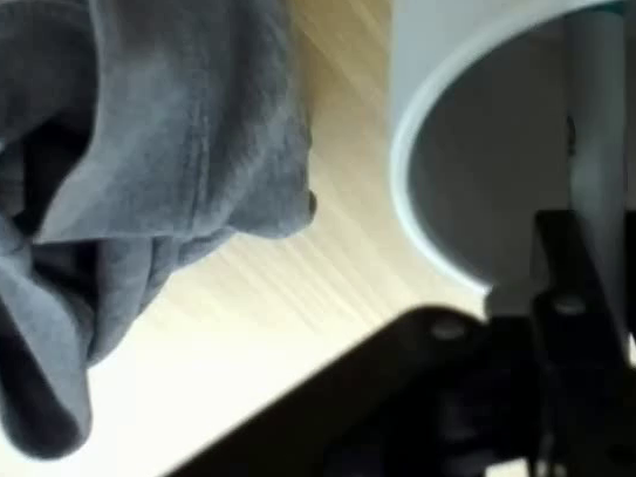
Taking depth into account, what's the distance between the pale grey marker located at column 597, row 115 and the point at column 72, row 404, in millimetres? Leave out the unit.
190
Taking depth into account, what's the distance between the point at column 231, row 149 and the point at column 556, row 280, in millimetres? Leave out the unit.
122
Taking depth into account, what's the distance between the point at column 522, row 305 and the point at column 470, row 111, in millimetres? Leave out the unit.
62
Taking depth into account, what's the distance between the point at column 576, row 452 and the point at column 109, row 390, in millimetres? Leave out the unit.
375
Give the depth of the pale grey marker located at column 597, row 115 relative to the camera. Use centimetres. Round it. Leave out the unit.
16
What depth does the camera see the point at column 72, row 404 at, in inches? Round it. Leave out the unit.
11
